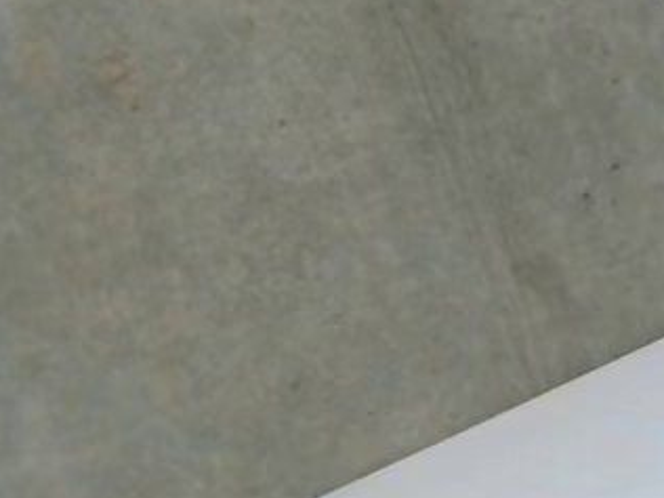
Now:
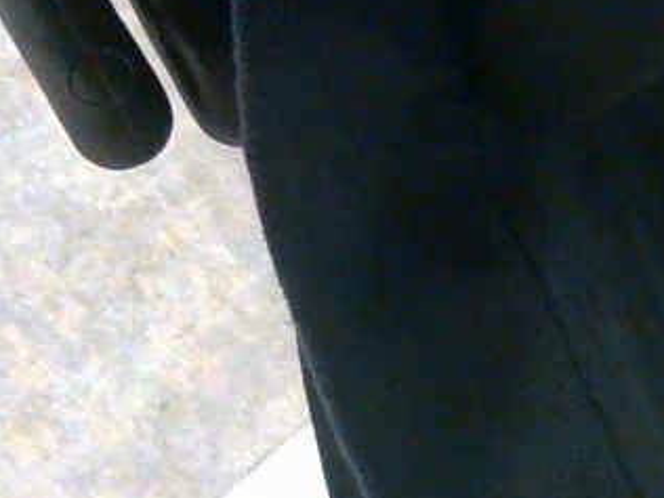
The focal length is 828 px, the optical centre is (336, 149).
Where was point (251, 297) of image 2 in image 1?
[405, 302]
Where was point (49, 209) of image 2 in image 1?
[238, 167]
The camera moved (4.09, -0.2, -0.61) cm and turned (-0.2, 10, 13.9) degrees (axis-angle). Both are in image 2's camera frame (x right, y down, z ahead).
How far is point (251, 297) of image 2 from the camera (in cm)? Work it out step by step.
In image 1: (405, 302)
Lens distortion: small
Without the rotation = (405, 302) rotated by (0.2, -10, -13.9) degrees = (296, 295)
Disparity in x = 296 − 251 = 45 px
Pixels from centre = 296 − 336 = -40 px
Depth = (focal length × move right − pixels from centre × move ahead) ÷ disparity = (828 × 4.09 − (-40) × (-0.61)) ÷ 45 = (3386.52 − 24.4) ÷ 45 = 3362.12 ÷ 45 = 74.7 cm
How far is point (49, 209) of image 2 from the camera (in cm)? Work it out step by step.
In image 1: (238, 167)
Lens distortion: small
Without the rotation = (238, 167) rotated by (0.2, -10, -13.9) degrees = (96, 206)
Disparity in x = 96 − 49 = 47 px
Pixels from centre = 96 − 336 = -240 px
Depth = (focal length × move right − pixels from centre × move ahead) ÷ disparity = (828 × 4.09 − (-240) × (-0.61)) ÷ 47 = (3386.52 − 146.4) ÷ 47 = 3240.12 ÷ 47 = 68.9 cm
